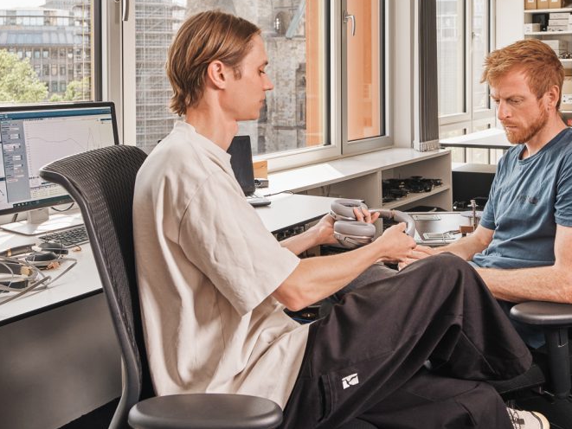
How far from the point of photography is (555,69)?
84.5 inches

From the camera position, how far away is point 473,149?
7.63 m

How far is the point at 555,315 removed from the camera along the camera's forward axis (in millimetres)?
1726

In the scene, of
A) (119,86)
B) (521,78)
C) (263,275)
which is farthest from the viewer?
(119,86)

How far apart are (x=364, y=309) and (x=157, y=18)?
2429 mm

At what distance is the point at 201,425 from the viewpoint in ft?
3.74

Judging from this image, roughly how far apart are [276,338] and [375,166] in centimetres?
310

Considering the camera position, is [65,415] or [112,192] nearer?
[112,192]

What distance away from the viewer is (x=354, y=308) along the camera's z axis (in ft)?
5.08

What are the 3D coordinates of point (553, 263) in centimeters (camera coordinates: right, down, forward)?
(73, 13, 206)

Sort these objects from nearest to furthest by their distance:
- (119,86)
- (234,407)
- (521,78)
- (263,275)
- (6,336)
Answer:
1. (234,407)
2. (263,275)
3. (521,78)
4. (6,336)
5. (119,86)

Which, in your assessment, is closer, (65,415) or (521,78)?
(521,78)

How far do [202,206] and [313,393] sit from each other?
408 mm

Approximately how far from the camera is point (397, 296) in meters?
1.53

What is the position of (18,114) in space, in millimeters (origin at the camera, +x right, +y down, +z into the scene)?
(-868, -327, 2574)

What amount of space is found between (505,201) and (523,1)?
5.96 m

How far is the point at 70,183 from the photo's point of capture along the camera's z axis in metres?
1.27

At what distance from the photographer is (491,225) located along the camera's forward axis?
7.94 feet

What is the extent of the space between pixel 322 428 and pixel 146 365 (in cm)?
34

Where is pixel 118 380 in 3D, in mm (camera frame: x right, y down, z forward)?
(-682, 678, 3251)

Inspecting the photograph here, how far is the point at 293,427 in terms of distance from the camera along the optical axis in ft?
4.68

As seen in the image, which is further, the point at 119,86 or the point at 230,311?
the point at 119,86

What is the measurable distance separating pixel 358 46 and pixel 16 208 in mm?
3311
